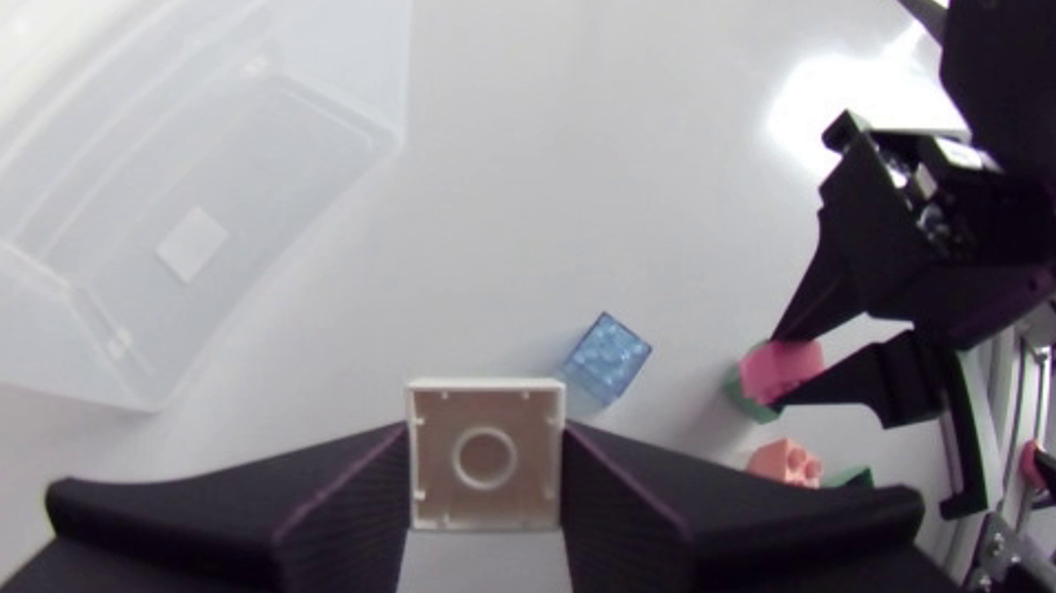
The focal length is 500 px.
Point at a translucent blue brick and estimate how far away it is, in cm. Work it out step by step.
Position in the image: (609, 355)
Edge pixels: (584, 389), (629, 331)
Size in the image = √((629 − 584)² + (389 − 331)²) = 73 px
Actual size ≈ 3.5 cm
Depth = focal length × actual size ÷ size in the image = 500 × 3.5 ÷ 73 = 24.0 cm
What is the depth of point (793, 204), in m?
0.296
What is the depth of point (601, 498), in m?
0.072
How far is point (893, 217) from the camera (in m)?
0.131
